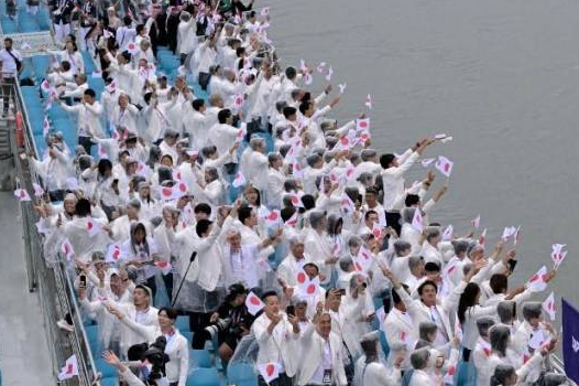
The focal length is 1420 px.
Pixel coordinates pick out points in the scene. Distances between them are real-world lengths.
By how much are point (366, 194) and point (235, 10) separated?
448 inches

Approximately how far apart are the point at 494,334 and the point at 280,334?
1.76 metres

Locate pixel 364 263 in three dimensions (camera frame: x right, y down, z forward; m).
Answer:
(0.71, 0.65, 13.32)

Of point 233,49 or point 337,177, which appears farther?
point 233,49

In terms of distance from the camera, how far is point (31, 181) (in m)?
18.8

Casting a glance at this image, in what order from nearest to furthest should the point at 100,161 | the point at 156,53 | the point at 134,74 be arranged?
the point at 100,161
the point at 134,74
the point at 156,53

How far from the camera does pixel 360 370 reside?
11657 mm

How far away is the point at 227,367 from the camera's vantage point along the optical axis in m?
12.8

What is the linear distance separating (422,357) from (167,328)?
2210 mm

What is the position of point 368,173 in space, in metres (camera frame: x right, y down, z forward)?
(0.88, -0.22, 15.93)

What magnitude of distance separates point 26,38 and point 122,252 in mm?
12198

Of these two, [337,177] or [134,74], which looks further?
[134,74]

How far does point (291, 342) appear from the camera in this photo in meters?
11.7

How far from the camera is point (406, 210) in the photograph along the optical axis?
48.4ft

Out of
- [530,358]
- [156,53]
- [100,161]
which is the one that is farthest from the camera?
[156,53]

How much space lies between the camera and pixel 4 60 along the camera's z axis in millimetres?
22163

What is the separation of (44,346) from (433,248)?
5.03 meters

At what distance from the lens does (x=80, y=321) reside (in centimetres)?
1330

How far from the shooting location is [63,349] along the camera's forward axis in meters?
14.3

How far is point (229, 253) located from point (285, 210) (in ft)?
2.67

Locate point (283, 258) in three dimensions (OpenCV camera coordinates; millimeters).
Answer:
(-63, 676, 14691)

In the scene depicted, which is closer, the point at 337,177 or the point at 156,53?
the point at 337,177

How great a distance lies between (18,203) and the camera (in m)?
21.1
